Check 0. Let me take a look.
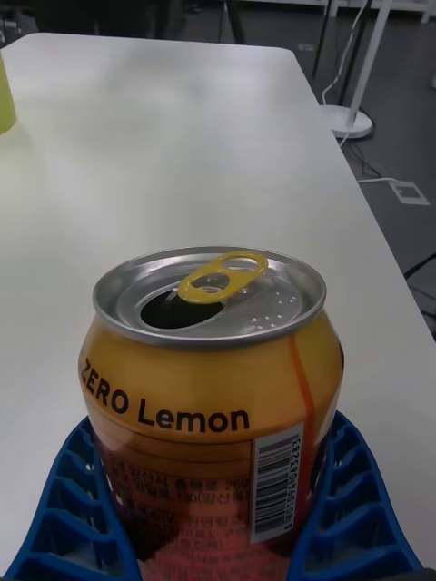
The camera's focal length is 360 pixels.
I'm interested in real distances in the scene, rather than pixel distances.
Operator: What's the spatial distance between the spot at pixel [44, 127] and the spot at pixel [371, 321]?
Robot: Around 18.6 inches, point to point.
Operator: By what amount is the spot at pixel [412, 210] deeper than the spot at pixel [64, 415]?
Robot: 61.7 inches, approximately.
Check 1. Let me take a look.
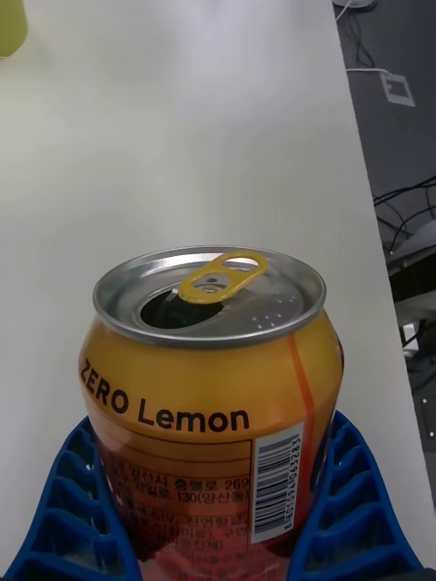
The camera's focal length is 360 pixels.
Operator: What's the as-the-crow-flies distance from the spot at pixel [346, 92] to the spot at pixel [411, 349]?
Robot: Somewhere around 23.6 inches.
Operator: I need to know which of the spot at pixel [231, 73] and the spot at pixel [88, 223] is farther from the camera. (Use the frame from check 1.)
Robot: The spot at pixel [231, 73] is more distant.
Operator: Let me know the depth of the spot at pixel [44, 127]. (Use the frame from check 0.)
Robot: I'd estimate 18.7 inches.
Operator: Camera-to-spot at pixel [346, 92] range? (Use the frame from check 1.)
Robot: Its depth is about 20.1 inches.
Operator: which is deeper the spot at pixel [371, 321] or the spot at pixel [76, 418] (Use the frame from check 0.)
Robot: The spot at pixel [371, 321] sits farther back.
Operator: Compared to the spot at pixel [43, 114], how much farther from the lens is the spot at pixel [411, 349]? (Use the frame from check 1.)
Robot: 17.2 inches.
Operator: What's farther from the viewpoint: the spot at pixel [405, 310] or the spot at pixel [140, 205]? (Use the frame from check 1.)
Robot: The farther one is the spot at pixel [405, 310].
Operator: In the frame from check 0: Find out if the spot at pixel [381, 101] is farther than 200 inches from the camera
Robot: No
